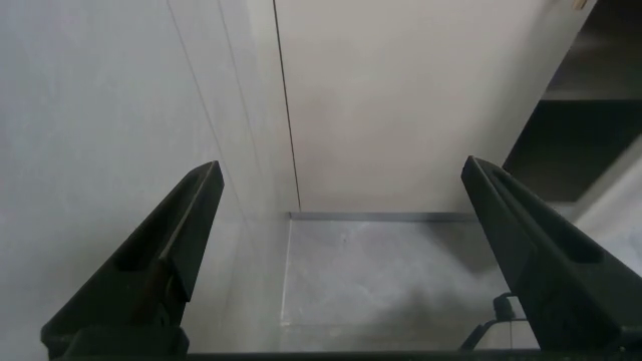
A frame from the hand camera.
- pixel (x=423, y=142) depth: 69.9 cm
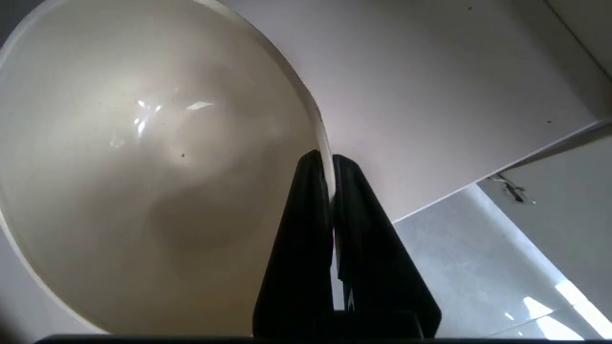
- pixel (x=422, y=238) depth: 57.4 cm
